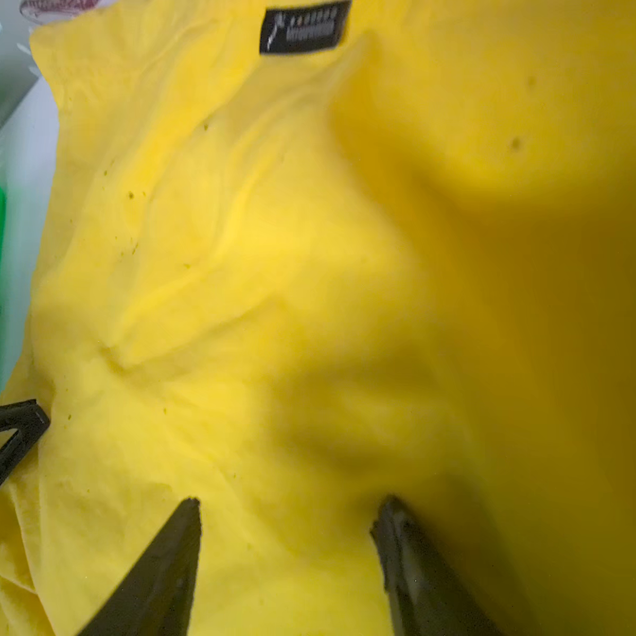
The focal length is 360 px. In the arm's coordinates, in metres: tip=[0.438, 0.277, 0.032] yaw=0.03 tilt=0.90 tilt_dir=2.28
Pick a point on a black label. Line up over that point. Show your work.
Black label: pixel (301, 29)
Going straight down, the gripper lands at: (317, 502)
Offset right in the picture: about 0.003 m
Offset up in the picture: about 0.145 m
Picture right, in the arm's axes = (cos(yaw), sin(yaw)) = (cos(0.03), sin(0.03)) = (1.000, 0.030)
Picture up, in the arm's axes = (-sin(yaw), cos(yaw)) = (-0.030, 1.000)
Move = offset right * picture right + offset up * picture up = 0.003 * (1.000, 0.030) + 0.145 * (-0.030, 1.000) = (-0.001, 0.145) m
Goal = tip + move = (0.438, 0.277) + (-0.001, 0.145) = (0.437, 0.422) m
Length of the move = sqrt((-0.001)^2 + 0.145^2) = 0.145 m
Lined up before moving (within 0.02 m)? 0.145 >= 0.02, so no
